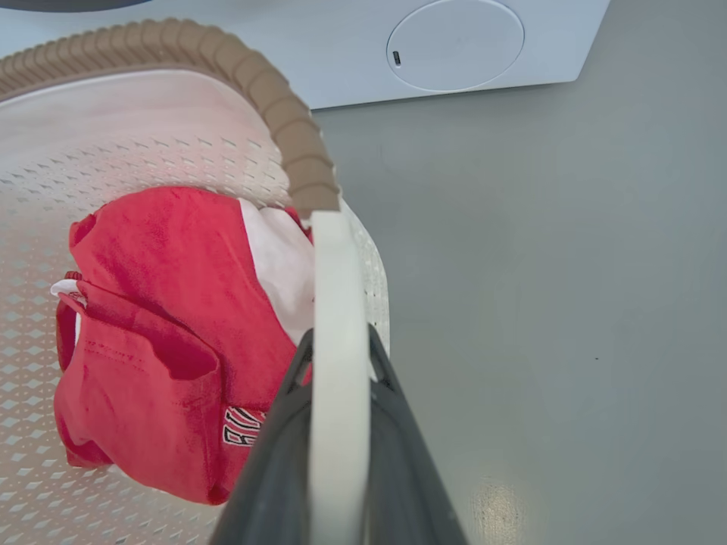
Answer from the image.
Q1. Which is the closer of the two, the surface at (441, 195) or the surface at (40, 216)?
A1. The surface at (40, 216).

Q2. Which lies at a shorter distance from the camera: the surface at (573, 352) or the surface at (166, 250)?
A2. The surface at (166, 250).

Q3. Distance from the surface at (86, 243) to the surface at (441, 195)? Answer in cm.
A3. Approximately 31.1 centimetres.

Q4. How far is the surface at (4, 362) away from the surface at (166, 250)? Answer in cm.
A4. Approximately 14.0 centimetres.

